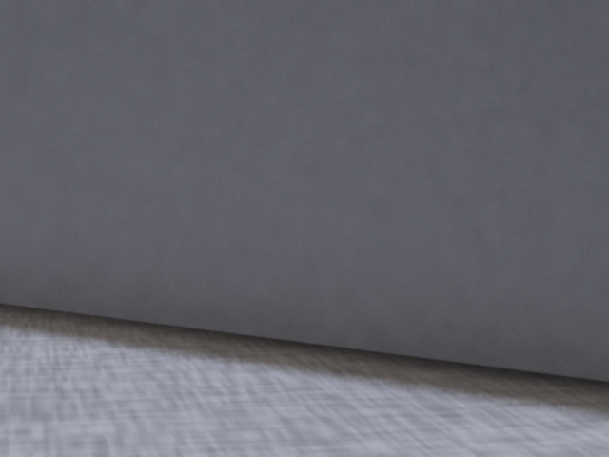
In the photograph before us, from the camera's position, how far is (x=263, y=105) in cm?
31.5

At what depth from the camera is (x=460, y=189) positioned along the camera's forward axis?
0.285 meters

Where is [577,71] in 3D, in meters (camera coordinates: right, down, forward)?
(0.058, -0.033, 0.268)

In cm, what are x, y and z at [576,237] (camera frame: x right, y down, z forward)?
(5.8, 0.2, 27.0)

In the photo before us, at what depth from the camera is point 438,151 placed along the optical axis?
0.943 feet

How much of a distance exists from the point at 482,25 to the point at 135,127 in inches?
4.16

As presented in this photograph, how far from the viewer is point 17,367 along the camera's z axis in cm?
28.4

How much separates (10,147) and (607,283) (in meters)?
0.184

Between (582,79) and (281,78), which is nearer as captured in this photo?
(582,79)

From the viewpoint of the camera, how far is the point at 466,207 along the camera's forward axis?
0.284 metres

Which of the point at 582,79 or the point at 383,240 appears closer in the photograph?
the point at 582,79

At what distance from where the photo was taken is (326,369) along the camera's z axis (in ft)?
0.941

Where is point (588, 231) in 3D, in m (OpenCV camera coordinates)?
(0.060, 0.001, 0.268)

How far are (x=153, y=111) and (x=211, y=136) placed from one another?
2.1 centimetres

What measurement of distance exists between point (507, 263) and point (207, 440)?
0.298 feet

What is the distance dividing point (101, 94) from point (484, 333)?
0.426 feet

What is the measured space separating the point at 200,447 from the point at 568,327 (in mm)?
96

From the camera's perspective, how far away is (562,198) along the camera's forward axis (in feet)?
0.889

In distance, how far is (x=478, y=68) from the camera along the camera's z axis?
281 millimetres

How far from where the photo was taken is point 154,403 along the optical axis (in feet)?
0.816
